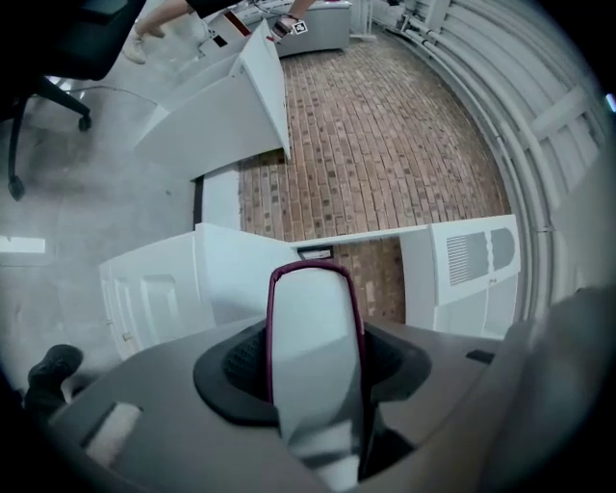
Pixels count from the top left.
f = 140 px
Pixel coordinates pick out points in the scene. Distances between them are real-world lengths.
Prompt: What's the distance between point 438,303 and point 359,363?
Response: 56.3 centimetres

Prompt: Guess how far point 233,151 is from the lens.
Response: 67.0 centimetres

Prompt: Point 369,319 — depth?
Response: 9.5 centimetres

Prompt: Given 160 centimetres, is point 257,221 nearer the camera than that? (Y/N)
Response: Y

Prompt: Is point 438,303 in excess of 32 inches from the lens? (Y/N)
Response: N

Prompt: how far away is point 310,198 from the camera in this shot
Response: 81.2 centimetres

